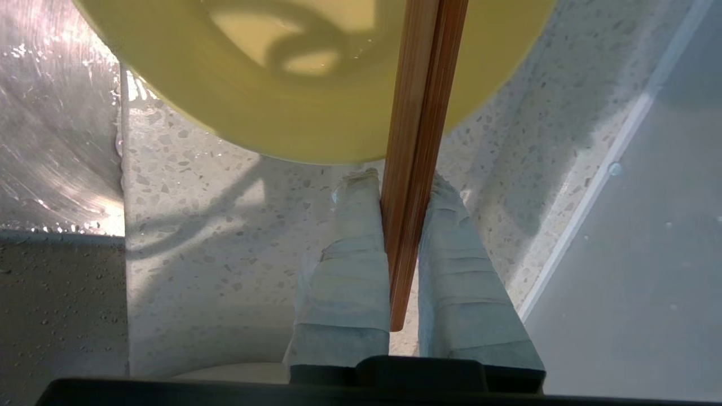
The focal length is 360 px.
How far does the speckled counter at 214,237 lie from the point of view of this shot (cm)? 16.6
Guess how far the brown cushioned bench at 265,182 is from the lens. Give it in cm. Not visible
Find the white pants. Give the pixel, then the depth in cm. Can't see any white pants
